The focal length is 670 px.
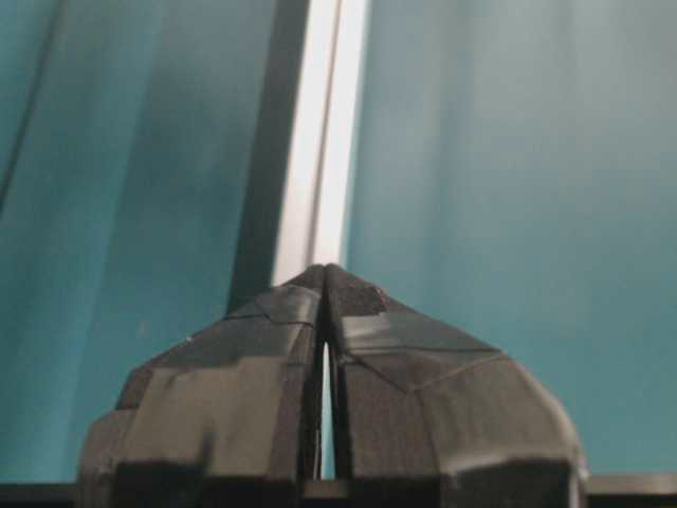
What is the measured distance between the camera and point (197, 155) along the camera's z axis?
13.61 inches

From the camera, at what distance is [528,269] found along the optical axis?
14.07 inches

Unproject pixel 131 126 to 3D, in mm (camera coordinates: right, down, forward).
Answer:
(-99, -63, 341)

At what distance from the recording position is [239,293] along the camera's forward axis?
1.080 ft

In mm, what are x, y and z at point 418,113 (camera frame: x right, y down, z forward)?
(52, -77, 379)

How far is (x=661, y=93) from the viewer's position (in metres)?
0.403

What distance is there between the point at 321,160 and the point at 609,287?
0.171 metres

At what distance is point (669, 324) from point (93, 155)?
1.020ft

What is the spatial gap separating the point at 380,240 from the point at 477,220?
0.181 ft

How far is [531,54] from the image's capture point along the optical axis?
0.400 m

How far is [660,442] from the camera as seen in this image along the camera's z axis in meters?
0.335

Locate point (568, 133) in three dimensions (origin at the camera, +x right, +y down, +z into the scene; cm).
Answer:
(13.9, -6.6, 38.6)

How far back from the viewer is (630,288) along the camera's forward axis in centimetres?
35.9

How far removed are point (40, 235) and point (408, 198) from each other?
187 millimetres

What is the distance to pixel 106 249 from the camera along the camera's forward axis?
0.330m

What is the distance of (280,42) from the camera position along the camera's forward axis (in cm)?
36.4

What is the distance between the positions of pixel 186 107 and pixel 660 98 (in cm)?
27.8

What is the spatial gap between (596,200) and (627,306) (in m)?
0.061
